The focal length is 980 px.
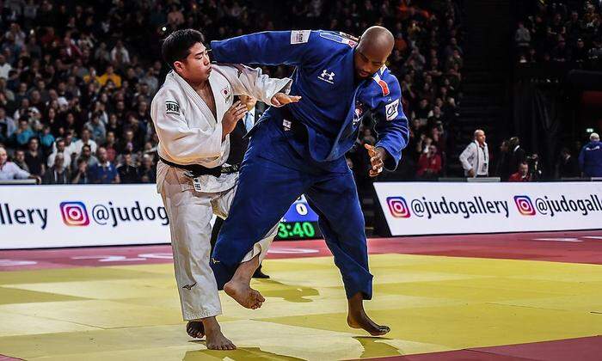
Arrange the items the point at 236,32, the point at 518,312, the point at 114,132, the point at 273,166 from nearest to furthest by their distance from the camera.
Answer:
the point at 273,166 → the point at 518,312 → the point at 114,132 → the point at 236,32

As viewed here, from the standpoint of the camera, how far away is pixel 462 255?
13.2 metres

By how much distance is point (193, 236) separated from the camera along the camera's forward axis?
5637 millimetres

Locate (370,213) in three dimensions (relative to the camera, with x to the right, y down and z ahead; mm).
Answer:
(1260, 603, 17875)

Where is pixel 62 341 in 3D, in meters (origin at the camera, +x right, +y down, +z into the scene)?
(-1.46, 0.99, 6.00)

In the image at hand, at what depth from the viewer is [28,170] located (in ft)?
56.7

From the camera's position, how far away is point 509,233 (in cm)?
1767

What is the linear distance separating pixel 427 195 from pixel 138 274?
756 centimetres

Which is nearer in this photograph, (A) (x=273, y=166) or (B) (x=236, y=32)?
(A) (x=273, y=166)

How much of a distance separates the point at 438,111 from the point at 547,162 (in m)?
3.93

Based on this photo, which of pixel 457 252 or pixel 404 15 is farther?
pixel 404 15

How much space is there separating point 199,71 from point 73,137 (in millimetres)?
13169

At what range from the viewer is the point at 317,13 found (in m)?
26.8

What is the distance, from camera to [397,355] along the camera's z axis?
5.45 meters

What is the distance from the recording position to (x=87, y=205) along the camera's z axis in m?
14.8

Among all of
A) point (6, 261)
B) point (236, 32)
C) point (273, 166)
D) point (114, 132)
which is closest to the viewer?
point (273, 166)

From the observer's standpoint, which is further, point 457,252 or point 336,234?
point 457,252

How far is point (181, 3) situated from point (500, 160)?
8845 millimetres

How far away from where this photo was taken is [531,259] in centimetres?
1260

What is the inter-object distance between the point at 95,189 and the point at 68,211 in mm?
576

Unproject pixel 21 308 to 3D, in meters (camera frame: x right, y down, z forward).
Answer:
(-2.20, 1.01, 7.71)

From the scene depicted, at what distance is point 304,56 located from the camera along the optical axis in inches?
235

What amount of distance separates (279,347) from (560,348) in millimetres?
1615
